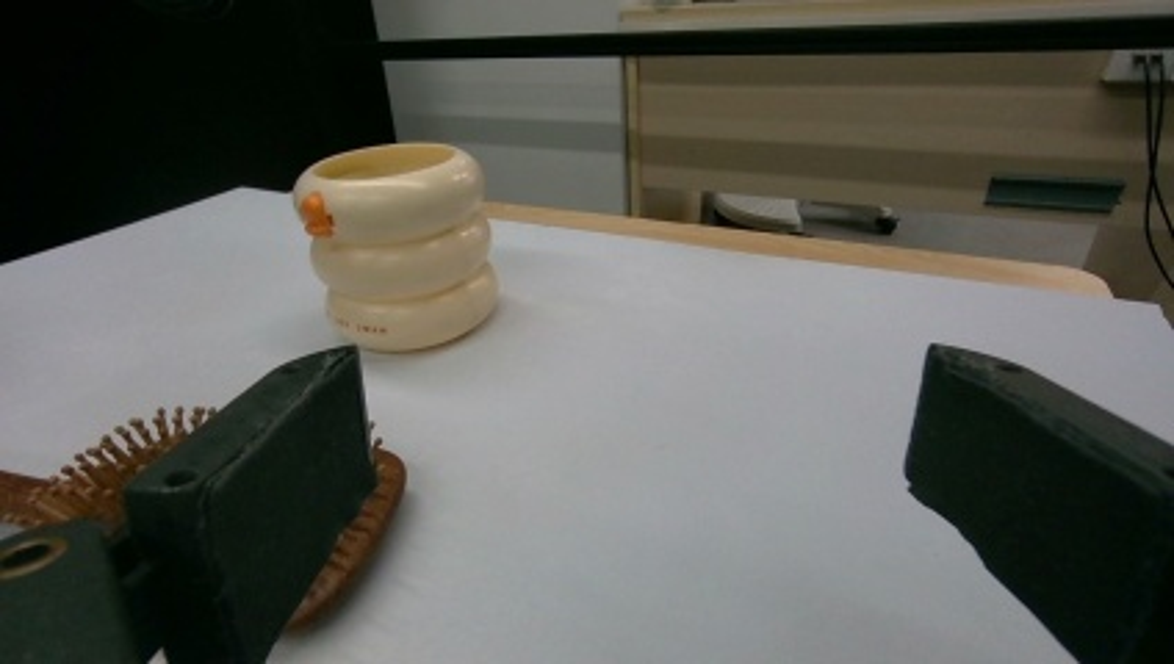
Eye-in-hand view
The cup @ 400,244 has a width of 9.6 cm.
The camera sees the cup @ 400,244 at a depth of 30.9 cm.
